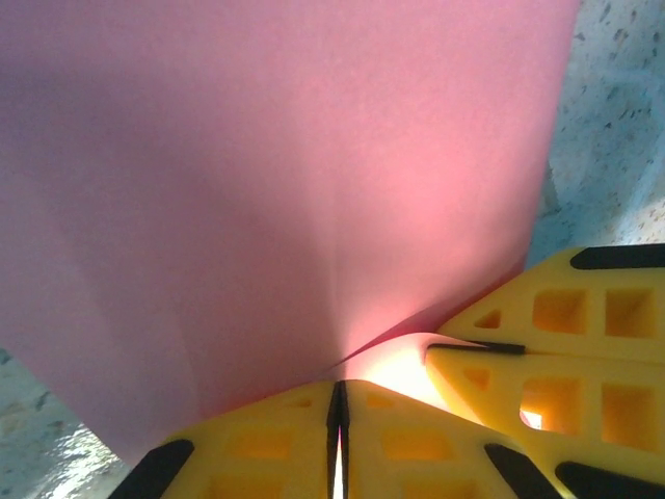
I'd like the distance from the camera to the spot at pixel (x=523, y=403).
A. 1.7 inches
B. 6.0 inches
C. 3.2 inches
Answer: C. 3.2 inches
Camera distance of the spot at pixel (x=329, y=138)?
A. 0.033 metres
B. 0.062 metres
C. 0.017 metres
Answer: B. 0.062 metres
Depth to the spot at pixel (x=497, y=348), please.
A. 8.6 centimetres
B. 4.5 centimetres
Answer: A. 8.6 centimetres
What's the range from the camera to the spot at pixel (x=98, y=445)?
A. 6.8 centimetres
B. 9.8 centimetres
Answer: A. 6.8 centimetres
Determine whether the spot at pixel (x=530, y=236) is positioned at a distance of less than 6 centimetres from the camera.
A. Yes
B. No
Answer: B. No
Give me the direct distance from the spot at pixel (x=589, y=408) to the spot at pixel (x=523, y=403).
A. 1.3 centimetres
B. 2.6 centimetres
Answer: A. 1.3 centimetres
